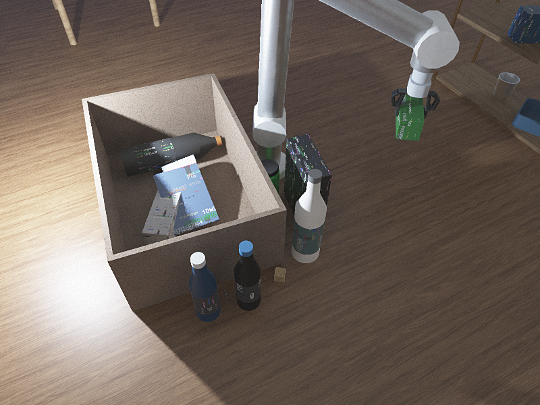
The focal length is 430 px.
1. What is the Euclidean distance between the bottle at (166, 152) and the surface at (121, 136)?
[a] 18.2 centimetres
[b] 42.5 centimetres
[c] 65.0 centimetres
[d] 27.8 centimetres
[a] 18.2 centimetres
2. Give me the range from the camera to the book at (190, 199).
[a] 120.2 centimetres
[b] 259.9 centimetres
[a] 120.2 centimetres
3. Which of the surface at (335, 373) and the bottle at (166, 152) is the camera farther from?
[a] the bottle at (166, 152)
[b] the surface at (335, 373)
[a] the bottle at (166, 152)
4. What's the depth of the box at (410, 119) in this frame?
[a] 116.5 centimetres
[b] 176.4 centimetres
[a] 116.5 centimetres
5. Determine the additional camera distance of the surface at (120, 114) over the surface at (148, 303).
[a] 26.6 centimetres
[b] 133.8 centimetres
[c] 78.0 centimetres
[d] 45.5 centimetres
[a] 26.6 centimetres
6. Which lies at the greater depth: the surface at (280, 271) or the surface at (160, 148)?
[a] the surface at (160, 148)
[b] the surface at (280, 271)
[a] the surface at (160, 148)
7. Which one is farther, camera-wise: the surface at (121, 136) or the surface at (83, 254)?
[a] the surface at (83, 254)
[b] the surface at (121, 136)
[b] the surface at (121, 136)
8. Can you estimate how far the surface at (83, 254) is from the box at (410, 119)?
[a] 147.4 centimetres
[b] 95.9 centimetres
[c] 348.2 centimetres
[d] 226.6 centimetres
[b] 95.9 centimetres
